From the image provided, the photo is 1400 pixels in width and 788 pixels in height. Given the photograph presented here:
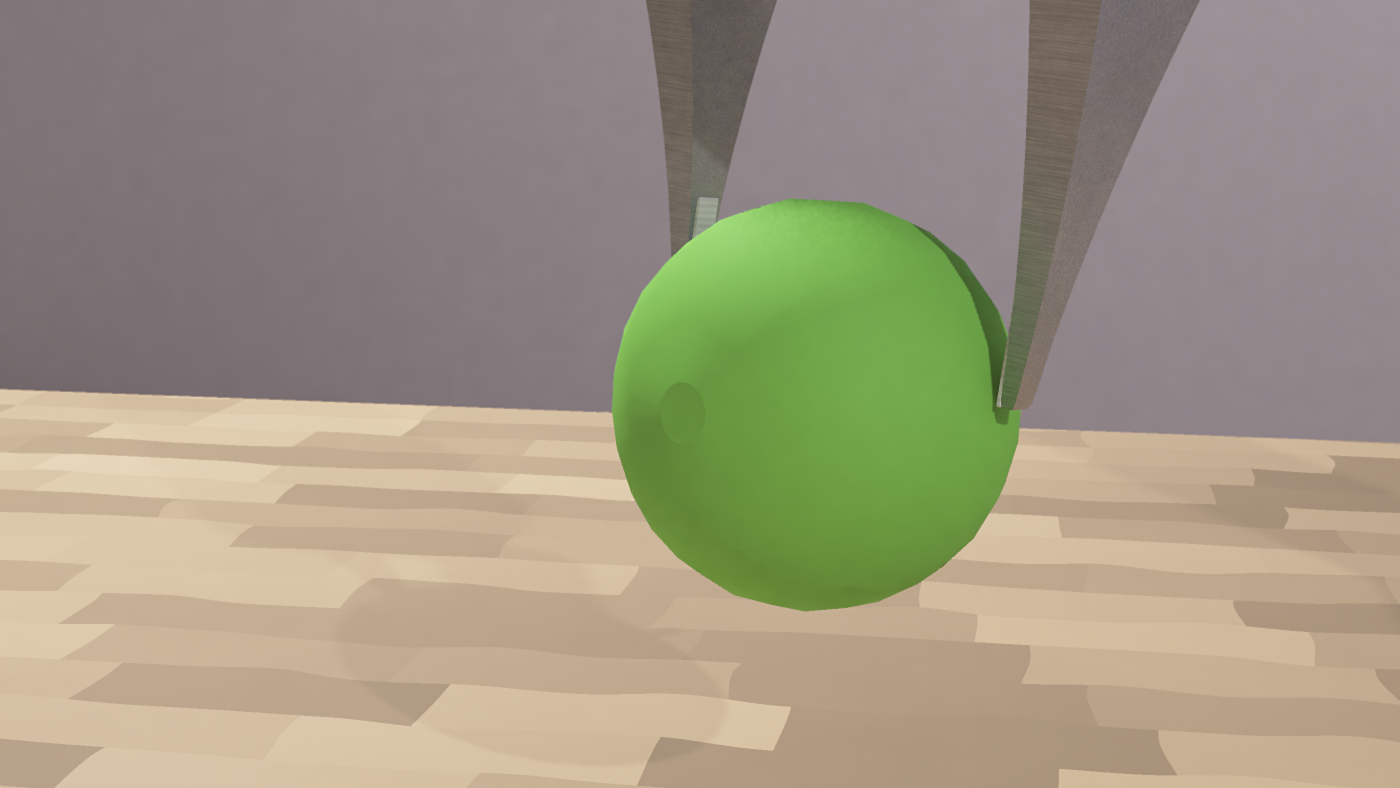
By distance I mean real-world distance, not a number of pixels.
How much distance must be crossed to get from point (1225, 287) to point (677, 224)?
2548mm

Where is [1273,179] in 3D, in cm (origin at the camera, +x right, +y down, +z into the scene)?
(82.3, -30.8, 275.2)

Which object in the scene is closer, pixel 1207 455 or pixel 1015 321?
pixel 1015 321

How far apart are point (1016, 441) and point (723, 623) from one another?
18.4cm

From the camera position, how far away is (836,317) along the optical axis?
32.6cm

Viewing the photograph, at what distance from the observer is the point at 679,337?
337 mm

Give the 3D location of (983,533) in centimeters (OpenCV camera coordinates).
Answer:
(9.0, 4.4, 60.8)

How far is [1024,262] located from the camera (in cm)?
32.7

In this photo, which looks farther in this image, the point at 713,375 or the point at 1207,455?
the point at 1207,455

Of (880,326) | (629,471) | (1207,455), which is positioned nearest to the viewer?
(880,326)

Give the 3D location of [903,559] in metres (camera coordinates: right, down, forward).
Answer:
(0.036, 0.029, 0.338)

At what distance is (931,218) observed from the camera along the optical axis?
2.99 m

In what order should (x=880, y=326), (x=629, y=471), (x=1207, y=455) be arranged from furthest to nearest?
1. (x=1207, y=455)
2. (x=629, y=471)
3. (x=880, y=326)

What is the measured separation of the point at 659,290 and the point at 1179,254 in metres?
2.59

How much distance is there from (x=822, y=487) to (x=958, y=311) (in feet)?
0.13

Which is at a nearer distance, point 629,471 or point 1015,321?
point 1015,321

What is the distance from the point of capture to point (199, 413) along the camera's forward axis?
2.562ft

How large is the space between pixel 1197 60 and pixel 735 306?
2581 millimetres

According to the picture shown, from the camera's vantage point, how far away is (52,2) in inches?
145.09

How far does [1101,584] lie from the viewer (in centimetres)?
55.5

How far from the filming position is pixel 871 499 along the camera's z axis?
0.33 m

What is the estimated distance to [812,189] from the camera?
306.7 centimetres

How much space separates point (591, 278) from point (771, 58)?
1.644ft
